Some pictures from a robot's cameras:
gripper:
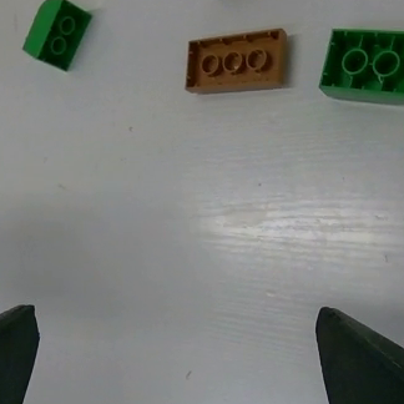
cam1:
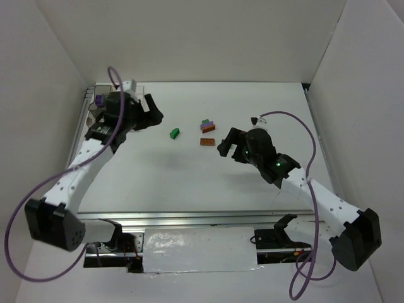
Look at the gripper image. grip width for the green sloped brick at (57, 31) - 0.04 m
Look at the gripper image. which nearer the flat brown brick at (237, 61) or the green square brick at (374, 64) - the green square brick
